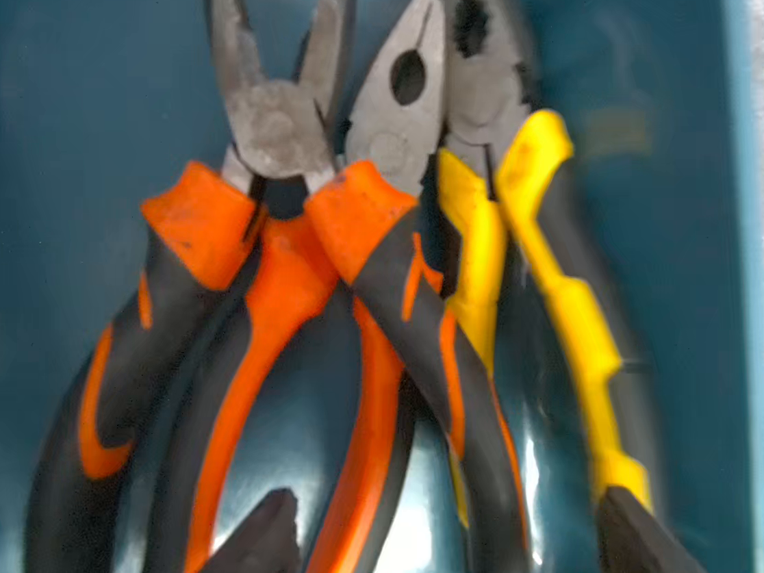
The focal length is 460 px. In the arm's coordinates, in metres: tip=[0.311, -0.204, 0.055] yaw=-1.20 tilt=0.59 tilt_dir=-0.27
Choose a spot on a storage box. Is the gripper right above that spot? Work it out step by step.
Storage box: at (733, 204)
Spot straight below the gripper: (413, 476)
Error right in the image ≈ 0.039 m
Error up in the image ≈ 0.058 m
Image right, in the arm's axes = (cos(yaw), sin(yaw)) = (cos(-1.20), sin(-1.20)) = (0.362, -0.932)
Image up, in the arm's axes = (-sin(yaw), cos(yaw)) = (0.932, 0.362)
Move = error right × image right + error up × image up = 0.039 × (0.362, -0.932) + 0.058 × (0.932, 0.362) = (0.068, -0.015) m
Goal = tip + move = (0.311, -0.204) + (0.068, -0.015) = (0.379, -0.219) m
Length of the move = √(0.068² + (-0.015)²) = 0.070 m
Lined up (within 0.02 m)? 0.070 ≥ 0.02, so no
